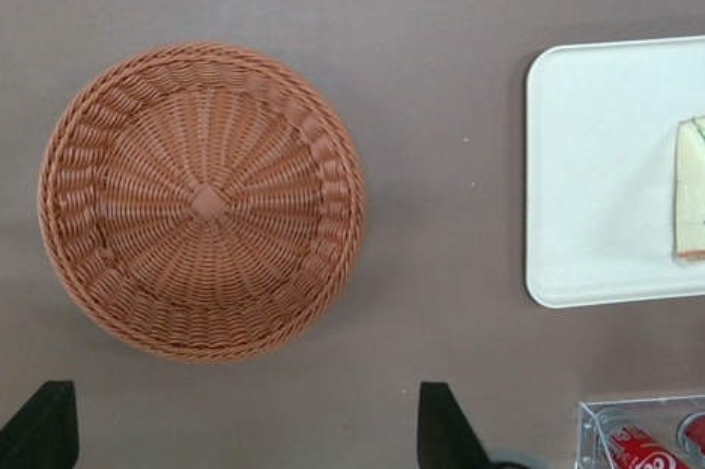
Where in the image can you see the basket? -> x=205, y=202
